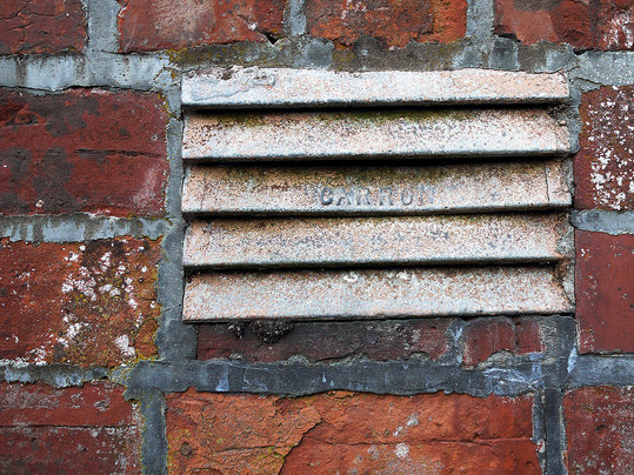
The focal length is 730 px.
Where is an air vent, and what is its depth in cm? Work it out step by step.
Pixel: (373, 195)
Opposite edges: (186, 195), (571, 199)
Span in the image = sqrt((571 - 186)^2 + (199 - 195)^2) = 385 px
Actual span: about 22.8 cm
Depth = focal length * actual span / span in the image = 730 * 22.8 / 385 = 43.2 cm
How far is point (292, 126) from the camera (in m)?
0.434
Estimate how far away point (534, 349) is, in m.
0.437
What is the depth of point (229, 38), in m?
0.444
